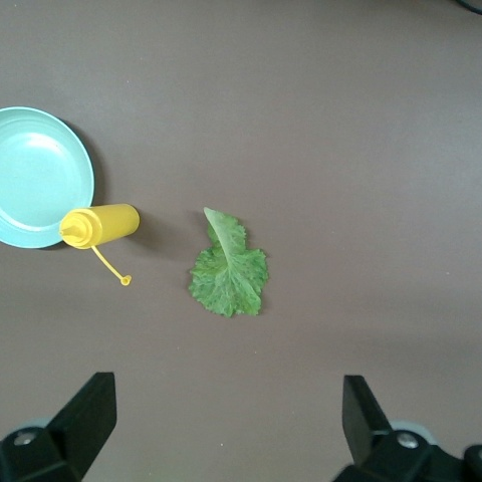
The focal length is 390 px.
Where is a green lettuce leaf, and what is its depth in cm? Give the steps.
Location: (230, 275)
Edge pixels: (220, 314), (240, 225)
Apparent size = √((240 − 220)² + (314 − 225)²) = 91 px
Actual size ≈ 14.0 cm
Distance from the camera = focal length × actual size / apparent size = 390 × 14.0 / 91 = 60.0 cm
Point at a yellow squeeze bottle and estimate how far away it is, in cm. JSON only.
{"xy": [87, 228], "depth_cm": 43.2}
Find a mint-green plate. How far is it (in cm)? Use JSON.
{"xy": [25, 170], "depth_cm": 56.4}
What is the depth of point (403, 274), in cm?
58.0
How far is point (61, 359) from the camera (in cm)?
61.5
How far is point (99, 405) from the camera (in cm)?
13.5
